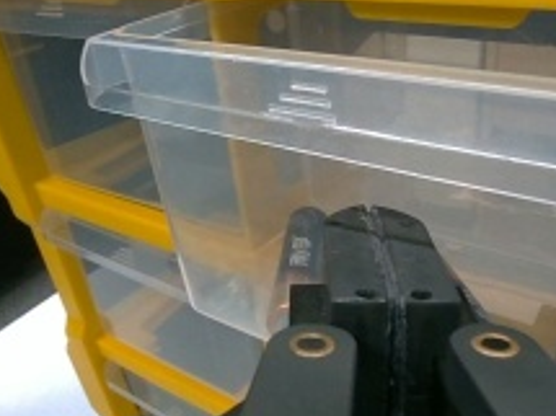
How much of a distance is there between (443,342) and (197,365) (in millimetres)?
195

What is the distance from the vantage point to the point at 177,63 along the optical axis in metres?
0.103

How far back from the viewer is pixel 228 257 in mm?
168

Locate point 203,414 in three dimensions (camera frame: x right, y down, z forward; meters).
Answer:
(-0.035, 0.098, 0.267)

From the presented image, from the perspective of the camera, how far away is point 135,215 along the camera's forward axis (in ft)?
0.734

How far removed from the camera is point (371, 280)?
8.7 centimetres

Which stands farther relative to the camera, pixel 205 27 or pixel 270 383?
pixel 205 27

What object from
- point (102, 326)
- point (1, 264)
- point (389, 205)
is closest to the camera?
point (389, 205)

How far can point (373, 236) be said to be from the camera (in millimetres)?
110

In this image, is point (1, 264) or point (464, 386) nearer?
point (464, 386)

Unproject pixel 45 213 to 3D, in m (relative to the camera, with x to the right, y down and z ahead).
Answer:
(-0.103, 0.002, 0.258)

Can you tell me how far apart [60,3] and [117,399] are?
0.736 feet

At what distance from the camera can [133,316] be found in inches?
10.79

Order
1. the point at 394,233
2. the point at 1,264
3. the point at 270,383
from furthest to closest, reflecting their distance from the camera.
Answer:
1. the point at 1,264
2. the point at 394,233
3. the point at 270,383

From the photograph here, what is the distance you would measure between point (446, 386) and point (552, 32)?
0.075 m

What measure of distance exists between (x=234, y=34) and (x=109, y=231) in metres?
0.119

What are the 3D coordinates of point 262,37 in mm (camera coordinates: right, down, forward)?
(-4, -44, 146)

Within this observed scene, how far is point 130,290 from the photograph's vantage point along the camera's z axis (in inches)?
10.40

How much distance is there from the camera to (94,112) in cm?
21.8

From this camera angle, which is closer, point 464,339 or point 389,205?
point 464,339

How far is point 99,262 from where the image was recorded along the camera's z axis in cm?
23.9

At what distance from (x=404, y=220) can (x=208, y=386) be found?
0.174 metres
